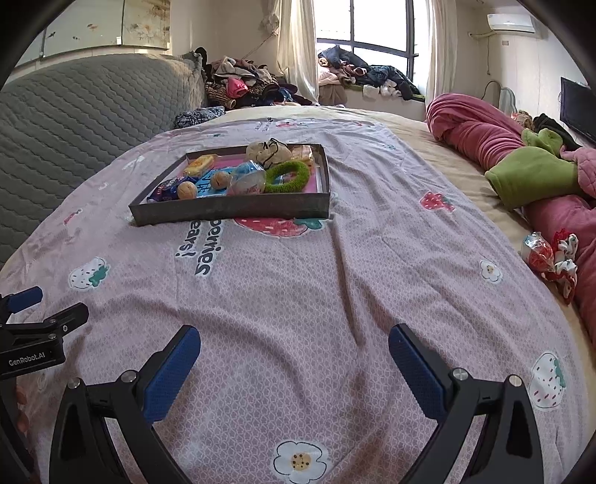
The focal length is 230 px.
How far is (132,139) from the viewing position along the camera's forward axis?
724 mm

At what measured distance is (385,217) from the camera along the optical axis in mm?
268

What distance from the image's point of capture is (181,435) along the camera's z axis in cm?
9.6

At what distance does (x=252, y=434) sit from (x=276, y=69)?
277.0 centimetres

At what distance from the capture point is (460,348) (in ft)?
0.44

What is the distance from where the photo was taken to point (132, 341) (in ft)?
0.47

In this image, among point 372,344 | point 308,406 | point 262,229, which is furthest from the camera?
point 262,229

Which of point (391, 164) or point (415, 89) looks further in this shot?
point (415, 89)

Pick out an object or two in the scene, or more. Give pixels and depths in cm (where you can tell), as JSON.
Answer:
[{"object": "window", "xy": [380, 25]}, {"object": "yellow packet", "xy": [199, 165], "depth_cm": 37.8}, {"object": "green fuzzy ring", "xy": [289, 174]}, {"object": "red-and-white wrapped candy", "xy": [538, 252]}, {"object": "dark shallow tray", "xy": [231, 212], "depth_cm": 28.2}, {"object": "patterned scrunchie", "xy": [564, 266]}]

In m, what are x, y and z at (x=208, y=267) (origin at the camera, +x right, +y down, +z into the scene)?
(-0.085, 0.006, 0.211)

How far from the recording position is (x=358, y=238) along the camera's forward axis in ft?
0.79

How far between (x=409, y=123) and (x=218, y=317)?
138.9 cm

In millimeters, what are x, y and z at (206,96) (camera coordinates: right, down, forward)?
(-691, -1279, 1341)

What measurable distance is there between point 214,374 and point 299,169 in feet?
0.94

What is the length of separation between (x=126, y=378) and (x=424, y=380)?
4.58 inches

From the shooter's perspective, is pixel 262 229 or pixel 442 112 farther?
pixel 442 112

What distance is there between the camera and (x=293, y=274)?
0.645 feet

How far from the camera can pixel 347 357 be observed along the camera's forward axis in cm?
14.1
